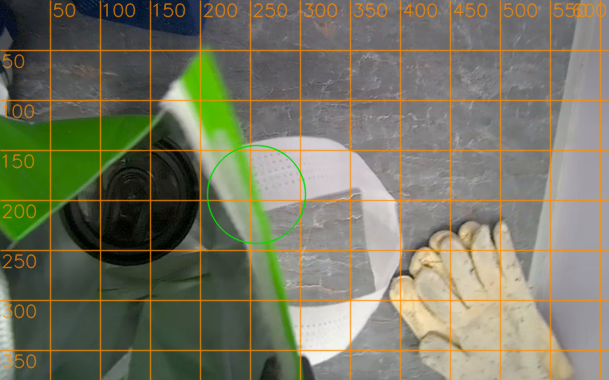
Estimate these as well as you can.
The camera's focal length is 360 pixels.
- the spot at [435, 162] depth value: 42.3 centimeters.
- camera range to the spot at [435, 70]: 41.7 centimeters.
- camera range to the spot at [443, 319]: 41.6 centimeters.
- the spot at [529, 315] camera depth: 44.3 centimeters.
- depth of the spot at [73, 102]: 32.8 centimeters.
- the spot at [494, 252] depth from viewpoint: 43.0 centimeters.
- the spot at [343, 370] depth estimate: 40.8 centimeters.
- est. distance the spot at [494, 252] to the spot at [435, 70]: 20.9 centimeters.
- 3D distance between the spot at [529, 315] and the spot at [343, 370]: 23.0 centimeters.
